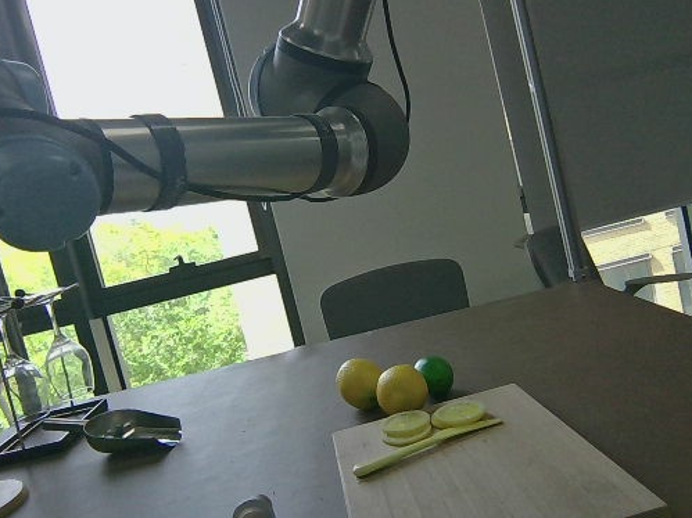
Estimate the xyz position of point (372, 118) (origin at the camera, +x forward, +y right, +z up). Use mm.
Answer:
(682, 28, 150)

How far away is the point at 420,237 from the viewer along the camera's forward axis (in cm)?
247.5

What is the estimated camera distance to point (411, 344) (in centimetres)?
116.1

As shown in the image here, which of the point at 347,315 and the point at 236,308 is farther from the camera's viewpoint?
the point at 236,308

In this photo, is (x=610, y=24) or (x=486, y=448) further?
(x=610, y=24)

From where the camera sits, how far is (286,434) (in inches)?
34.35

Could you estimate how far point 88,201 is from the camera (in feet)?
1.58

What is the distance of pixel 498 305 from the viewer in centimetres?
127.7

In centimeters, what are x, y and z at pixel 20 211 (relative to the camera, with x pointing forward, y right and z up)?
(45.8, -23.2, 3.4)

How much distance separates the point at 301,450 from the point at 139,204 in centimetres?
40.9

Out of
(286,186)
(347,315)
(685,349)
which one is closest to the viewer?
(286,186)

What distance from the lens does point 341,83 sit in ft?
2.29

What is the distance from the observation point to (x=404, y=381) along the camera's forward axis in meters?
0.82

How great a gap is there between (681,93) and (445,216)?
103.0 centimetres

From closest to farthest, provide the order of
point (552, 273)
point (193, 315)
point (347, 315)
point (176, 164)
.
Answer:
1. point (176, 164)
2. point (552, 273)
3. point (347, 315)
4. point (193, 315)

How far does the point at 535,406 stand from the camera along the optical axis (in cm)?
73.2

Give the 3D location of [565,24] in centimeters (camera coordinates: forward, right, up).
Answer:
(243.3, 83.3, 89.4)

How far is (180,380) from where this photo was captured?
1314 millimetres

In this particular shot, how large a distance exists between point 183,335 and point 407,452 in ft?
7.36

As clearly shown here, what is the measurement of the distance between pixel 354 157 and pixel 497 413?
0.33 meters

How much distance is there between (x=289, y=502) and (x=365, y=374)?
238 mm

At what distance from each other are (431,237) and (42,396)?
5.220ft

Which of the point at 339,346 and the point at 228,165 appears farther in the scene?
the point at 339,346
